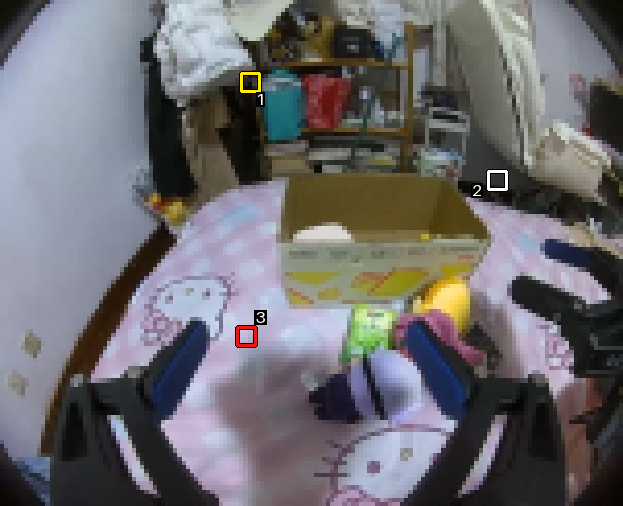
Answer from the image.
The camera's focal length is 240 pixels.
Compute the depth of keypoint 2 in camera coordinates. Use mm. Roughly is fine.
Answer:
about 1171 millimetres
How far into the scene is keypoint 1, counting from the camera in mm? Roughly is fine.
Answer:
about 778 millimetres
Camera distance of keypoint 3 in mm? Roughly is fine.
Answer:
about 275 millimetres
